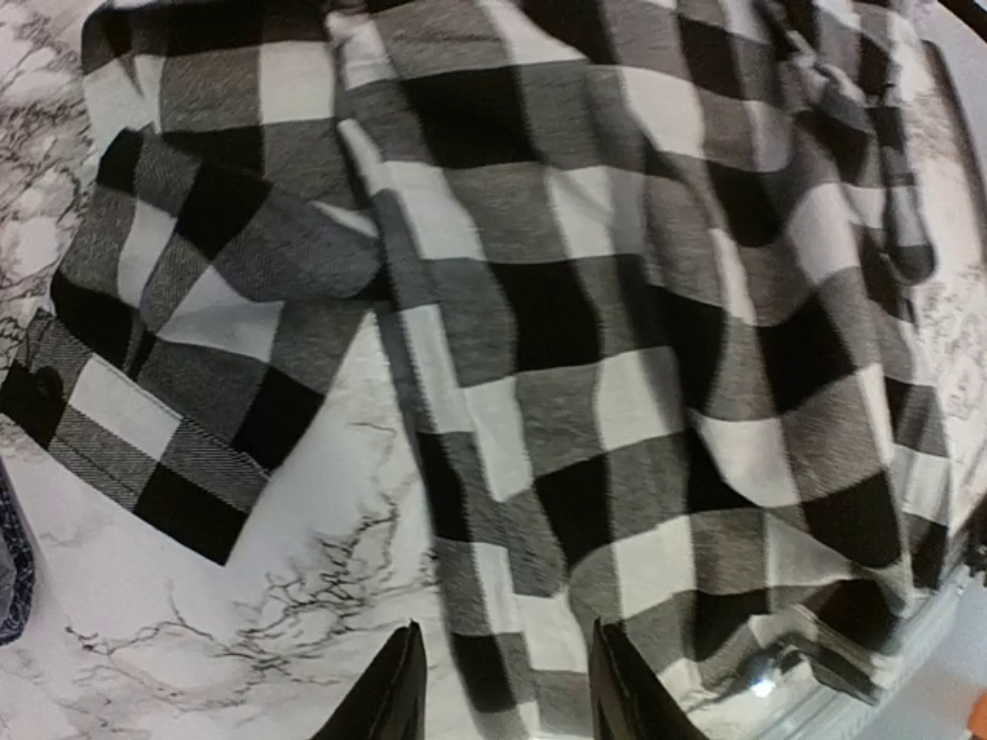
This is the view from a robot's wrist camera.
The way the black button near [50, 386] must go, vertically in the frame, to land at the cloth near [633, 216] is up.
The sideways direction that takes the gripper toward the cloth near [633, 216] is right.
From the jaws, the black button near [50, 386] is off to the left as seen in the photo.
